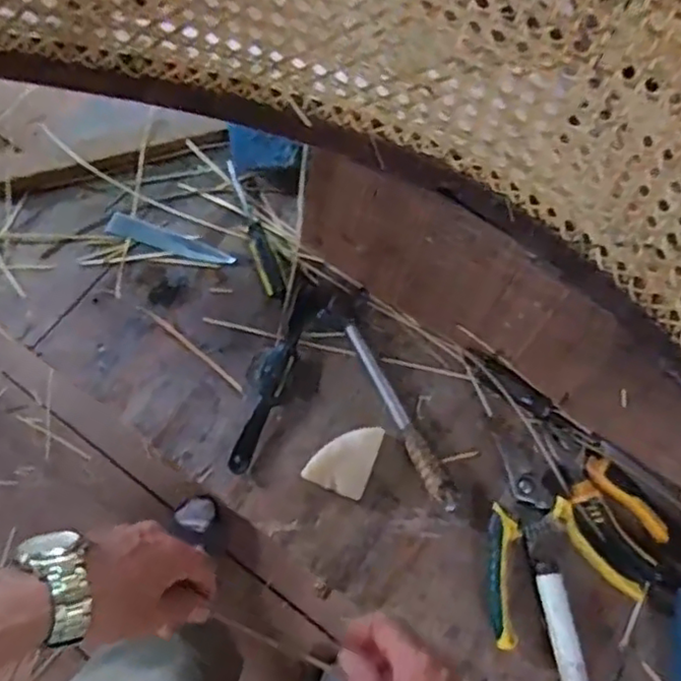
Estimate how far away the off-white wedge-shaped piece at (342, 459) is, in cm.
61.5
